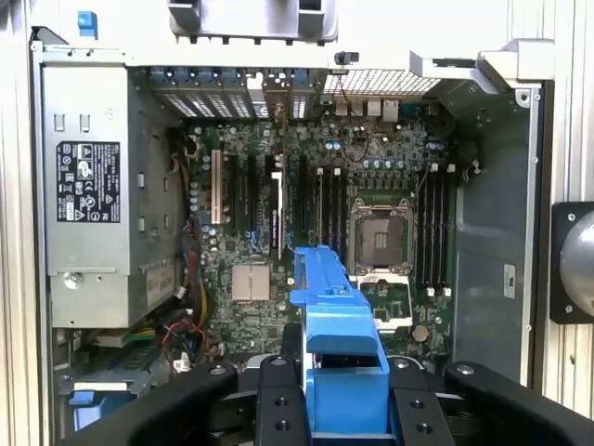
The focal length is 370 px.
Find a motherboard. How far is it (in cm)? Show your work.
Location: (362, 186)
Edge pixels: (198, 237), (452, 230)
Size in pixels = √((452 − 198)² + (237 − 230)²) = 254 px
Physical size ≈ 30.9 cm
Distance from the camera = focal length × physical size ÷ size in pixels = 370 × 30.9 ÷ 254 = 45.0 cm
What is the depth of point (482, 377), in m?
0.109
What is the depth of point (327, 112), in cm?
42.9
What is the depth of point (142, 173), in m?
0.321
